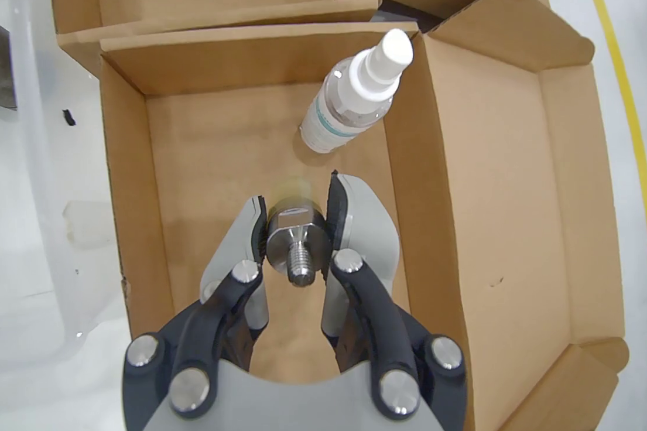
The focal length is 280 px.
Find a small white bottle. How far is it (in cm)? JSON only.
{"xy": [356, 92], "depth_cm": 13.3}
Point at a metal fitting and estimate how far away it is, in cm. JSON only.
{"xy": [300, 250], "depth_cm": 10.3}
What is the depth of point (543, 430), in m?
0.204
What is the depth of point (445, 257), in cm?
20.5
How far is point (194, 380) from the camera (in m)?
0.057
